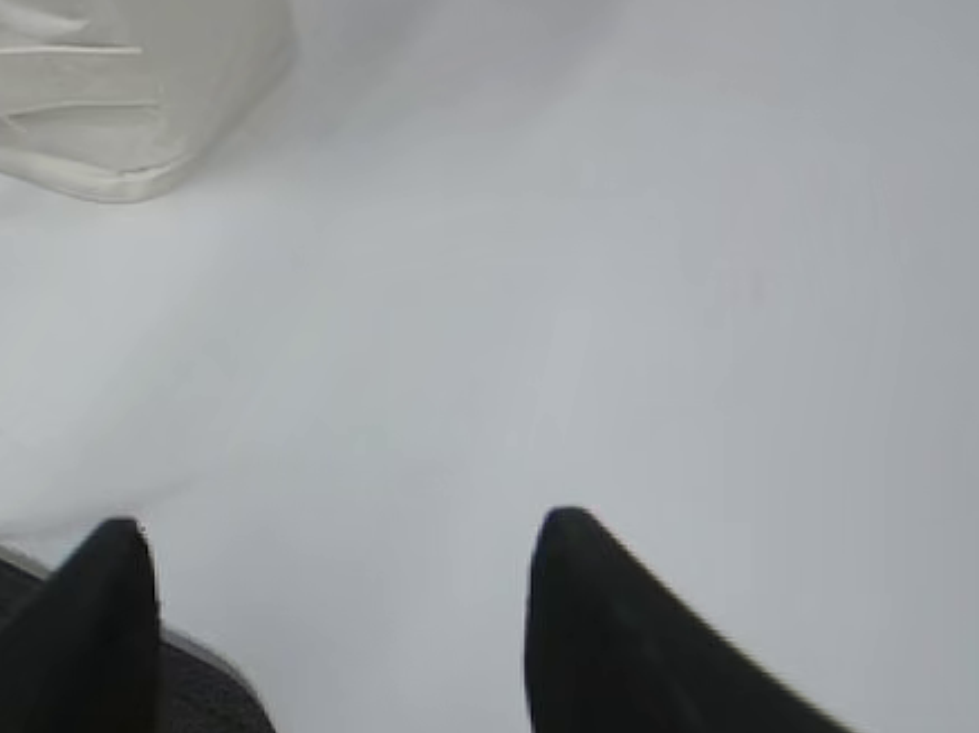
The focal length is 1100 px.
how to center the jaws on the bag at (x=39, y=32)? left or right, up or down, how much
Measure in inches. Return JSON. Count left and down as positive.
=> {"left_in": 4.1, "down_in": -0.8}
How far must the jaws travel forward to reach the level of the bag at (x=39, y=32) (inches)? Return JSON.
=> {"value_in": 12.5}
